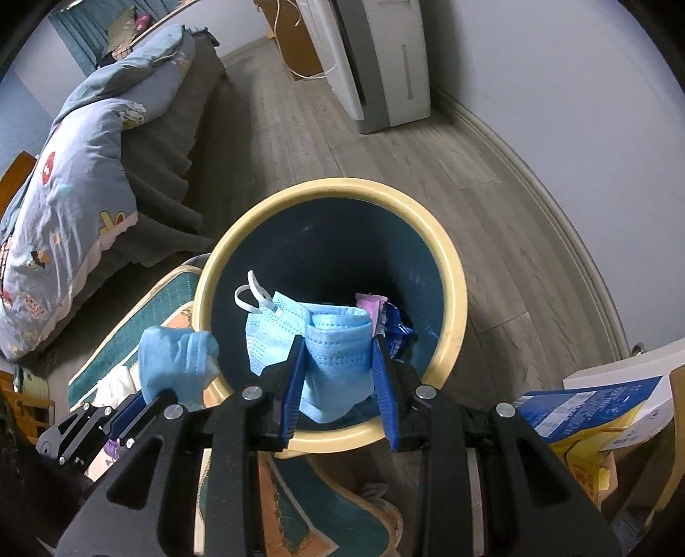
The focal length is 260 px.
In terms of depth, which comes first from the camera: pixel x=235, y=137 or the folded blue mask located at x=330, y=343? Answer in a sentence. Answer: The nearer one is the folded blue mask located at x=330, y=343.
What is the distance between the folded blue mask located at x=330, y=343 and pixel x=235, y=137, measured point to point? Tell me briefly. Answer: Roughly 1045 mm.
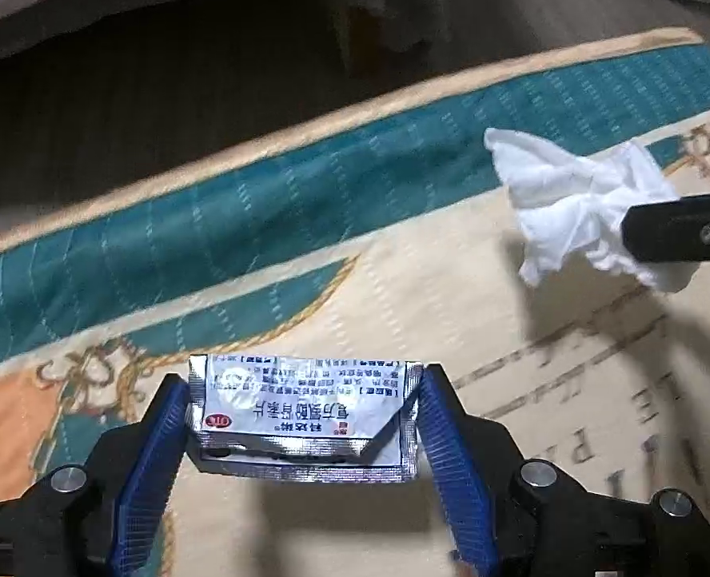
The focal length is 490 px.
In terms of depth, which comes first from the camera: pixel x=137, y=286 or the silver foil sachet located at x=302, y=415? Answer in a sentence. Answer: The nearer one is the silver foil sachet located at x=302, y=415.
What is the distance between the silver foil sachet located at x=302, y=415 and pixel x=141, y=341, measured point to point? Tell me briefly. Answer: Roughly 94 mm.
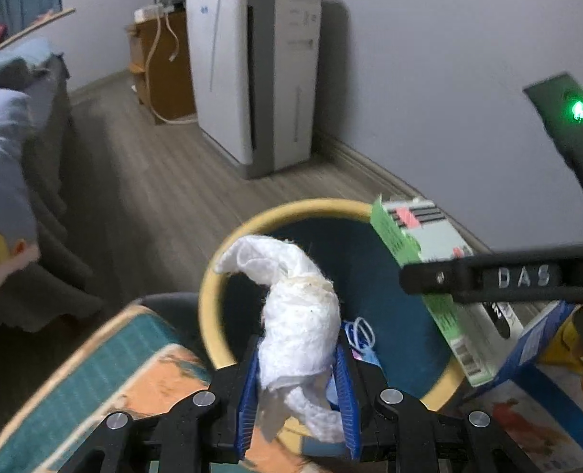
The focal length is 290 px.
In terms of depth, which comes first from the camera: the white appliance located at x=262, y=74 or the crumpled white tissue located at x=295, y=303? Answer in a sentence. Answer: The nearer one is the crumpled white tissue.
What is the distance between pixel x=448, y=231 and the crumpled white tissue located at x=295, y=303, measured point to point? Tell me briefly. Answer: Roughly 137 mm.
